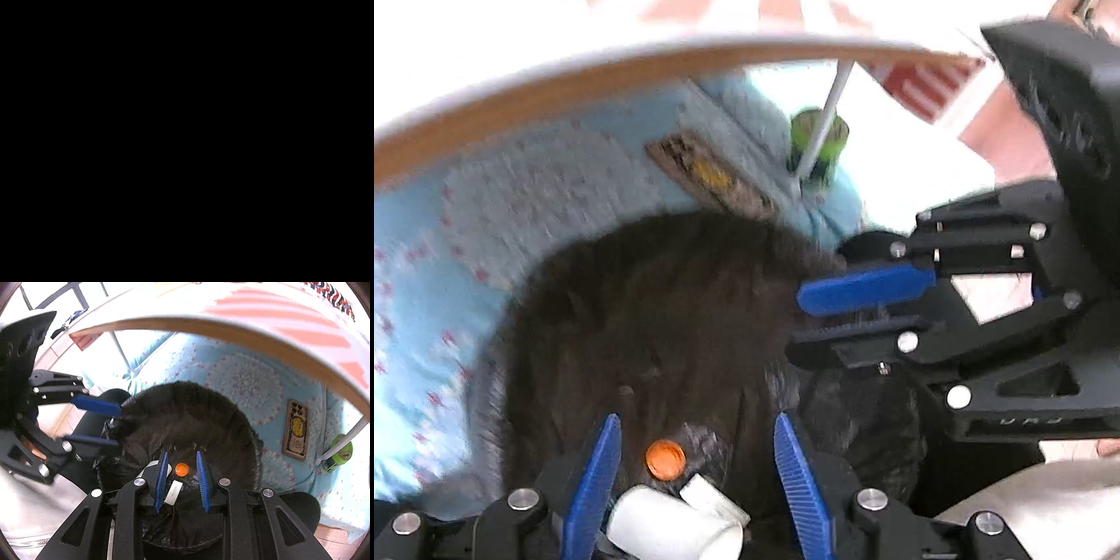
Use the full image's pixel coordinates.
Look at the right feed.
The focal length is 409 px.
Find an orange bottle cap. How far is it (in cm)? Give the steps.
Location: (666, 460)
Edge pixels: (643, 460), (686, 460)
Span in the image = 686 − 643 = 43 px
True span ≈ 3.4 cm
Depth = focal length × true span / span in the image = 409 × 3.4 / 43 = 32.3 cm
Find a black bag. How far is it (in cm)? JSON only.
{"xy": [662, 331], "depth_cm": 28.3}
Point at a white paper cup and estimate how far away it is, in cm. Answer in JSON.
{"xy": [675, 537], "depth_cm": 25.2}
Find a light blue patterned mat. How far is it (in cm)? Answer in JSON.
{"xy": [388, 331], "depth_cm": 28.7}
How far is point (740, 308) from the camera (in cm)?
27.0
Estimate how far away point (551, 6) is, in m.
0.11
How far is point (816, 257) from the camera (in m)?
0.23
